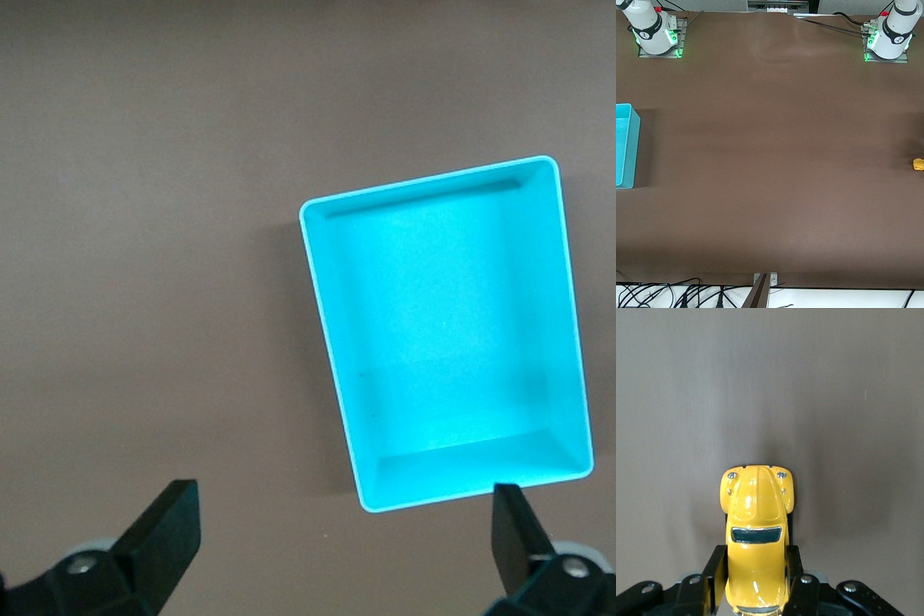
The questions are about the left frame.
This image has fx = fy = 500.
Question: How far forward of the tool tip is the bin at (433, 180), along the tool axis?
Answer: 12.3 in

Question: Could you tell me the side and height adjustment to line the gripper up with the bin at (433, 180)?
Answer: right by 2.3 in and up by 5.7 in

